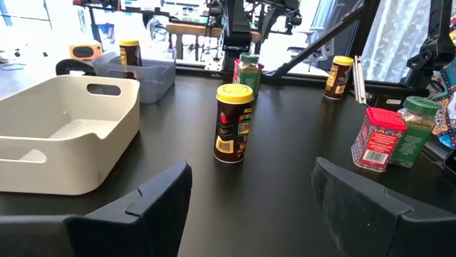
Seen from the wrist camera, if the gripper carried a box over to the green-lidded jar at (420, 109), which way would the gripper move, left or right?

Right.

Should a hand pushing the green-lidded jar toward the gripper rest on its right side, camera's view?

Yes.

